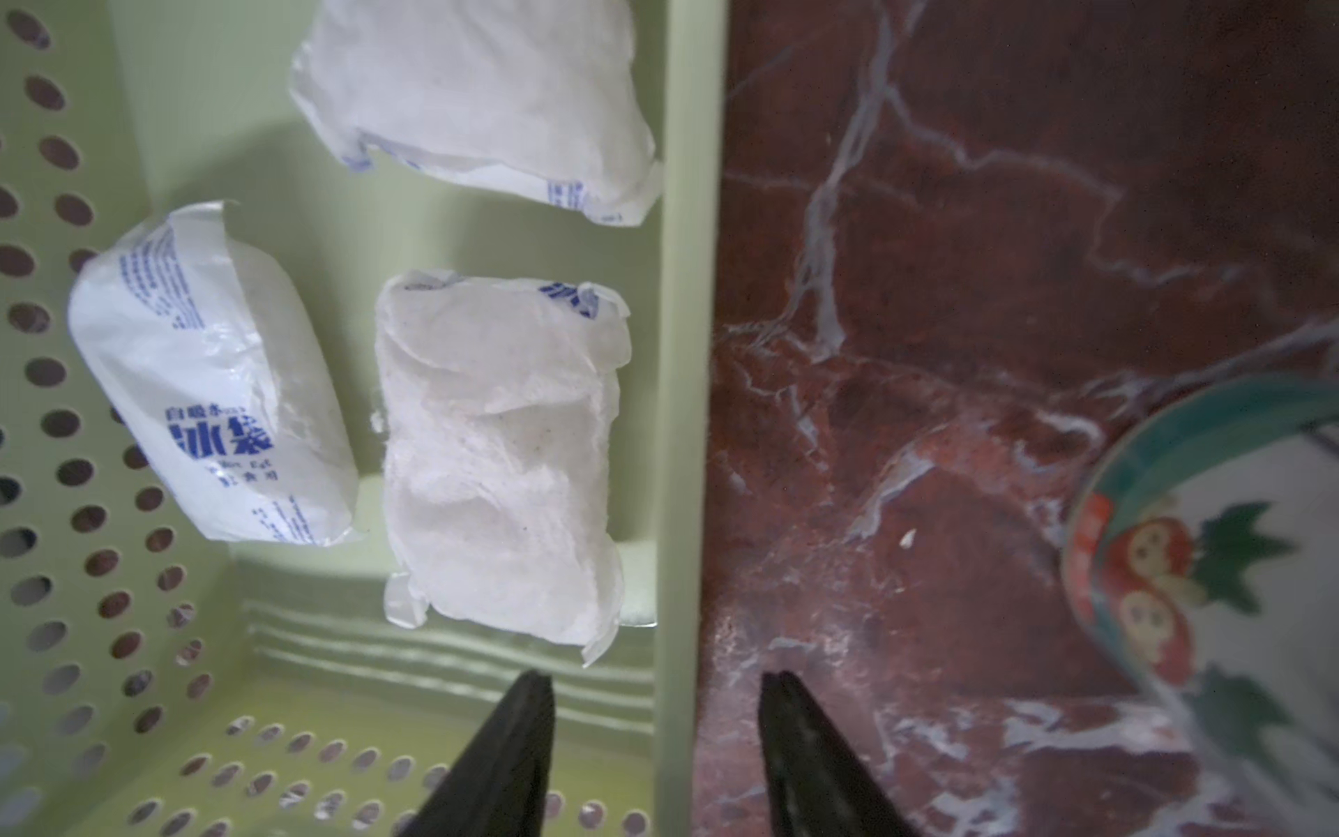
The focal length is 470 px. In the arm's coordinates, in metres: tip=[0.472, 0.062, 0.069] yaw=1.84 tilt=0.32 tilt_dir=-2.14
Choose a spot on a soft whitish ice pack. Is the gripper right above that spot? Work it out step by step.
Soft whitish ice pack: at (499, 356)
Where the gripper would land: (698, 546)
Gap right in the picture ≈ -0.043 m
Gap up in the picture ≈ 0.060 m
Picture right, in the arm's axes = (cos(yaw), sin(yaw)) = (cos(1.84), sin(1.84)) = (-0.266, 0.964)
Picture up, in the arm's axes = (-sin(yaw), cos(yaw)) = (-0.964, -0.266)
Move = gap right × picture right + gap up × picture up = -0.043 × (-0.266, 0.964) + 0.060 × (-0.964, -0.266) = (-0.046, -0.057) m
Goal = tip + move = (0.472, 0.062) + (-0.046, -0.057) = (0.426, 0.005) m
Length of the move = √((-0.046)² + (-0.057)²) = 0.073 m
Lined up (within 0.02 m)? 0.073 ≥ 0.02, so no
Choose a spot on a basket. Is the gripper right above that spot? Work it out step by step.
Basket: at (220, 699)
Where the gripper would land: (698, 546)
Gap right in the picture ≈ -0.185 m
Gap up in the picture ≈ -0.071 m
Picture right, in the arm's axes = (cos(yaw), sin(yaw)) = (cos(1.84), sin(1.84)) = (-0.266, 0.964)
Picture up, in the arm's axes = (-sin(yaw), cos(yaw)) = (-0.964, -0.266)
Move = gap right × picture right + gap up × picture up = -0.185 × (-0.266, 0.964) + (-0.071) × (-0.964, -0.266) = (0.118, -0.159) m
Goal = tip + move = (0.472, 0.062) + (0.118, -0.159) = (0.590, -0.097) m
Length of the move = √(0.118² + (-0.159)²) = 0.198 m
Lined up (within 0.02 m)? 0.198 ≥ 0.02, so no
